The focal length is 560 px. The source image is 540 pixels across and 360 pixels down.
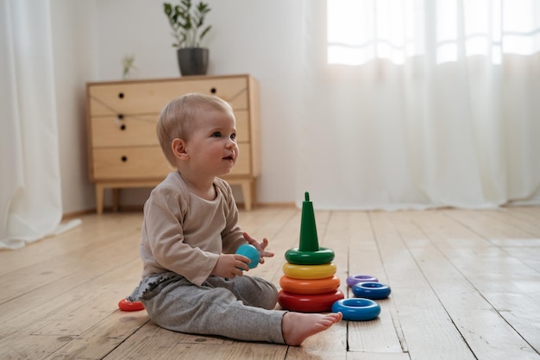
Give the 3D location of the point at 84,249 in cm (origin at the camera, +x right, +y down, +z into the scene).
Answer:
(-72, 27, 215)

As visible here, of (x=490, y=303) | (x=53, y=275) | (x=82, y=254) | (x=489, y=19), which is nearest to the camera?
(x=490, y=303)

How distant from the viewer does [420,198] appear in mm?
3395

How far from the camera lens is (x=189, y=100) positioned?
1171 mm

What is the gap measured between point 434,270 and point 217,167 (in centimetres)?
78

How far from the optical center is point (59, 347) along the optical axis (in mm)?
1021

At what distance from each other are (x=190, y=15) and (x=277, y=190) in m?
1.27

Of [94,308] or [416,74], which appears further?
[416,74]

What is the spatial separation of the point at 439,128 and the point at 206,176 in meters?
2.48

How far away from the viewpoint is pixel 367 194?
346 centimetres

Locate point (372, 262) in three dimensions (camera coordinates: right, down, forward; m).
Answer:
(0.32, 0.26, 1.76)

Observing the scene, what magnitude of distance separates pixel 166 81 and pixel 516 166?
2.18m

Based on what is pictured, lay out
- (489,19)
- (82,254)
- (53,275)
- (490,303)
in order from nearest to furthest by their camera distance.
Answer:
(490,303) < (53,275) < (82,254) < (489,19)

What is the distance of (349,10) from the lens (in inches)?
134

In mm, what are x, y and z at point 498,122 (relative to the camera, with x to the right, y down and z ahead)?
(1352, -342, 3297)

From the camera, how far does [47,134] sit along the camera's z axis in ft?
8.86

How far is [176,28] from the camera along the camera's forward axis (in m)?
3.66

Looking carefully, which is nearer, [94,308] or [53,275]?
[94,308]

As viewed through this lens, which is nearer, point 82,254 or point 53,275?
point 53,275

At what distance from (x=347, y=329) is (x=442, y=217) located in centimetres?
194

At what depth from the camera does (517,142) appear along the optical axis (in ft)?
11.0

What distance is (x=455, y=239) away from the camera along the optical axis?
2135mm

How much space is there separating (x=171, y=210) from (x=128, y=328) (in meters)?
0.26
